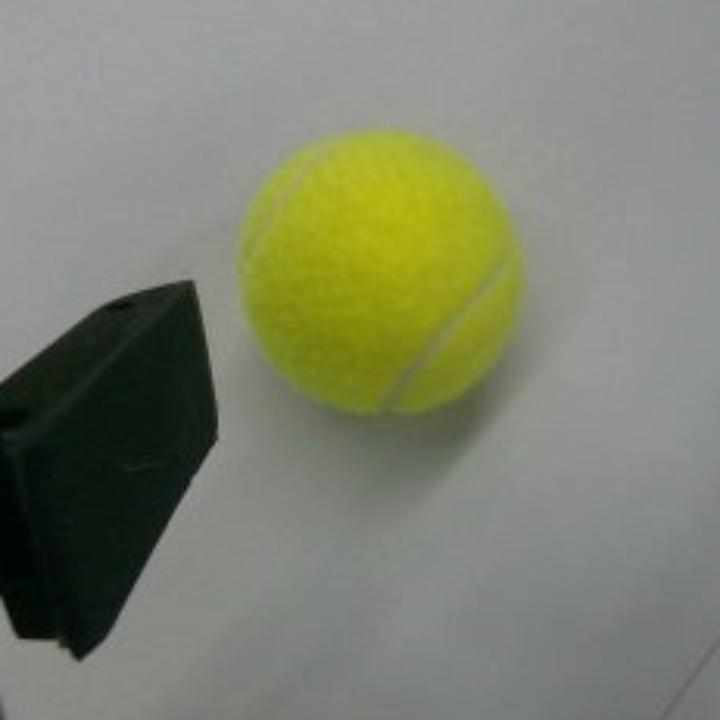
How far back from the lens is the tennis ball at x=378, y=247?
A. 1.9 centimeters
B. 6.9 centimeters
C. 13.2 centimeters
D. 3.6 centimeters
C. 13.2 centimeters
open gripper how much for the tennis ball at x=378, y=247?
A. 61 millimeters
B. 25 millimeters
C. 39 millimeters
A. 61 millimeters
